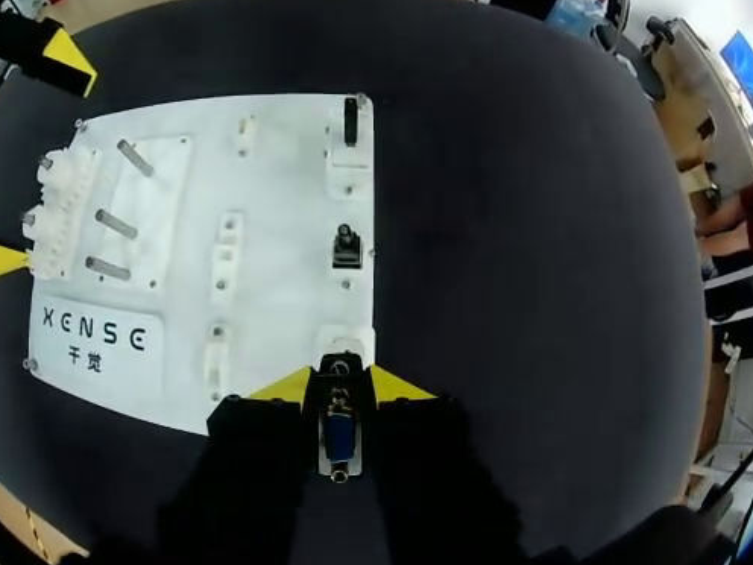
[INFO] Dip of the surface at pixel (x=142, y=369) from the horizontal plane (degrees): 3
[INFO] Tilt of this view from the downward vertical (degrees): 12
